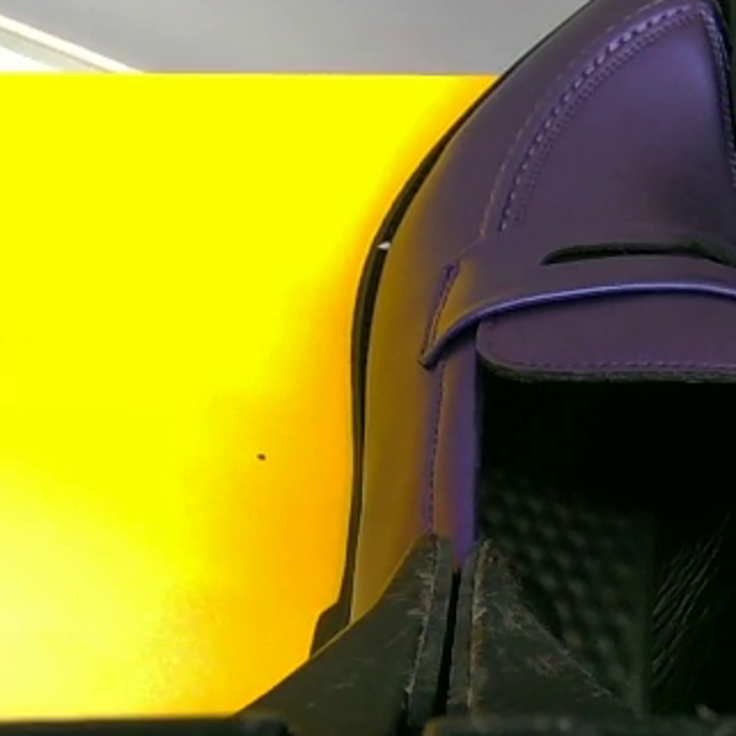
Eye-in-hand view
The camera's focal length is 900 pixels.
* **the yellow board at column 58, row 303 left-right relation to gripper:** left
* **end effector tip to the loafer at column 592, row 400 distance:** 6.9 centimeters
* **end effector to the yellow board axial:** 9.2 centimeters
